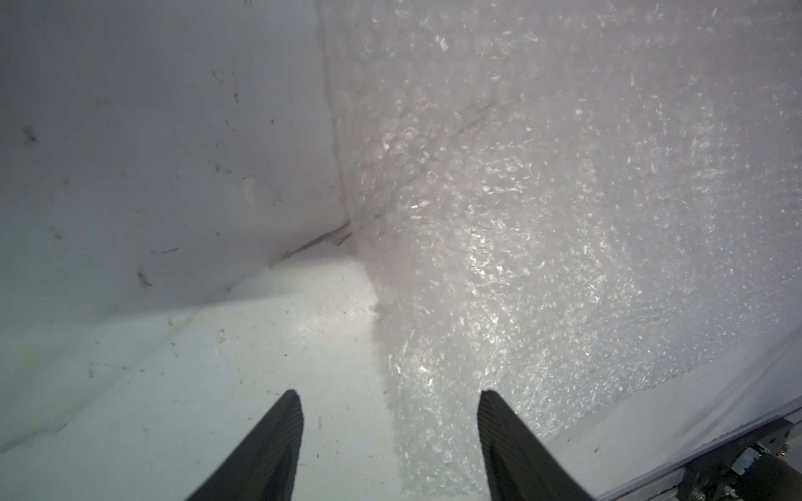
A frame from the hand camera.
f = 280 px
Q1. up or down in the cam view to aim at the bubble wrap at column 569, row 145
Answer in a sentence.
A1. Go up to aim at the bubble wrap.

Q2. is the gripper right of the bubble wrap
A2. No.

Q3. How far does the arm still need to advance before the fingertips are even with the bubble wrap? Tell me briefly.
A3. 0.095 m in the pointing direction.

